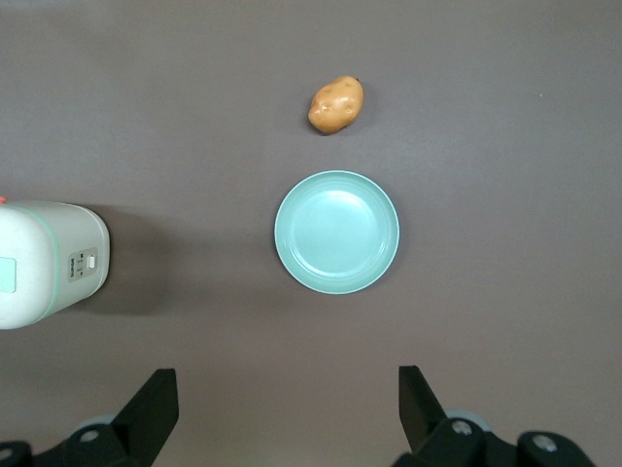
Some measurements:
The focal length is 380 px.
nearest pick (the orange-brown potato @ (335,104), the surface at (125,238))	The orange-brown potato @ (335,104)
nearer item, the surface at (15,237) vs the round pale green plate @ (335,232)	The surface at (15,237)
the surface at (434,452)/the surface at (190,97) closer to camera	The surface at (434,452)
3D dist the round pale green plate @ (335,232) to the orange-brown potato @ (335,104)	20 cm
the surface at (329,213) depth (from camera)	61 cm
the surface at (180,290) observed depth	65 cm
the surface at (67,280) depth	52 cm
